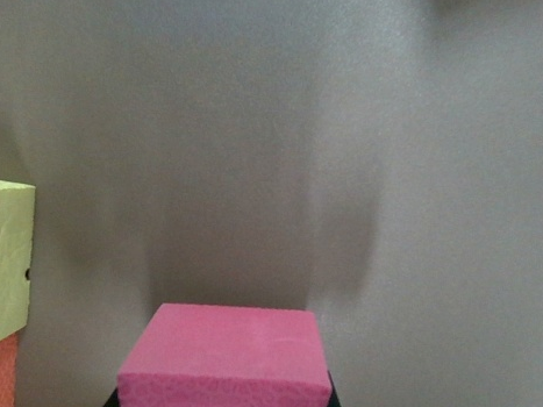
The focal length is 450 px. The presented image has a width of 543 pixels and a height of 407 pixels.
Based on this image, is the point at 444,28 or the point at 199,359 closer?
the point at 199,359

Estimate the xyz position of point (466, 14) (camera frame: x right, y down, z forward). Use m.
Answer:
(0.075, -0.072, 0.180)

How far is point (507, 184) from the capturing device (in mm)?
185

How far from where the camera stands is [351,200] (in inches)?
7.36

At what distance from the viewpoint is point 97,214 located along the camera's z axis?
0.189 meters

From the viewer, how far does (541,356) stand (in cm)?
19.1

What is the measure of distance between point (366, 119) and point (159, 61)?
8.6 cm

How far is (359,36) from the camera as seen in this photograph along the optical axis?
182 millimetres

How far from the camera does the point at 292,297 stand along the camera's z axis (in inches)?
7.51

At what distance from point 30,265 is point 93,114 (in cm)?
7.1

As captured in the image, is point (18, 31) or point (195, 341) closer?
point (195, 341)

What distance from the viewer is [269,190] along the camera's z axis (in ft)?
0.613

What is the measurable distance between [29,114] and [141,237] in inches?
2.69

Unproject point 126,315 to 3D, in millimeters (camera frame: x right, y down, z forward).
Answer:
(-64, 49, 193)

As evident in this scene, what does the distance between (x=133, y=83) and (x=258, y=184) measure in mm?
65

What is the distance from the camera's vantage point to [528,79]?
182 millimetres

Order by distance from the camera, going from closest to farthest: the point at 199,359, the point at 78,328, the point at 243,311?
the point at 199,359, the point at 243,311, the point at 78,328

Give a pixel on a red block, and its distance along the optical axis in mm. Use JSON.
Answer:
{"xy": [226, 400], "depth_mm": 120}
